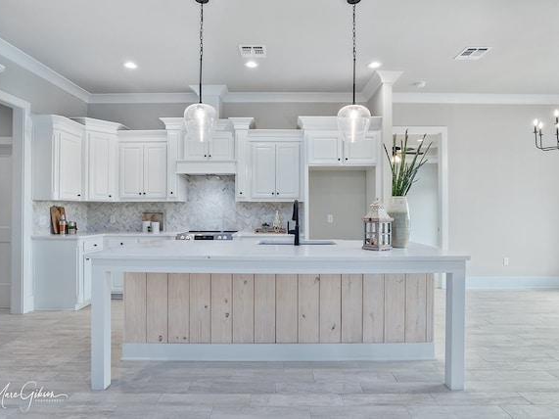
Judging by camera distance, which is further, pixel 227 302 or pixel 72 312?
pixel 72 312

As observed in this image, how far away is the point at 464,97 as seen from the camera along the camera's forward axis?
17.6 feet

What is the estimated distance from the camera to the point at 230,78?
15.6ft

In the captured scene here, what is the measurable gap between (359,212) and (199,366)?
334 centimetres

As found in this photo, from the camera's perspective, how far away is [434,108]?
539 centimetres

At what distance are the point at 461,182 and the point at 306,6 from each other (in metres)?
3.63

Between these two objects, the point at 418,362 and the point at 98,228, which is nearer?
the point at 418,362

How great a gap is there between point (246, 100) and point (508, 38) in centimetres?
326

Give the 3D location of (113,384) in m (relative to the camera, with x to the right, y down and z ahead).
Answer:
(-1.09, 1.15, 2.42)

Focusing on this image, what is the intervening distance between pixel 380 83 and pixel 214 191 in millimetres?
2678

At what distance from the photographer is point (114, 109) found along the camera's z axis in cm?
549

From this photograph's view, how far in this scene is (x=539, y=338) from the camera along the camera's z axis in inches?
131

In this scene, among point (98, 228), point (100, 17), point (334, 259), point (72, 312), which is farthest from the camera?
point (98, 228)

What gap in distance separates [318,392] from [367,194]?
336 cm

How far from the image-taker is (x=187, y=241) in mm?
3121

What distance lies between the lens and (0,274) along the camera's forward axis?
14.9 feet

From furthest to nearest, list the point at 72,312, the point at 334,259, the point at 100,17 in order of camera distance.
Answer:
the point at 72,312 > the point at 100,17 > the point at 334,259

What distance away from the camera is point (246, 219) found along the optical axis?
5341mm

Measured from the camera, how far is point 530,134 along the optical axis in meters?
5.45

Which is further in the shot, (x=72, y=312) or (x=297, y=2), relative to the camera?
(x=72, y=312)

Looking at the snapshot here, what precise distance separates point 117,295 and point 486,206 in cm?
540

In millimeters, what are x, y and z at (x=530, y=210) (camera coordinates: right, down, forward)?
(3738, 22, 5453)

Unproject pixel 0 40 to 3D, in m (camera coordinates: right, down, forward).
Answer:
(-2.81, -1.70, 3.73)
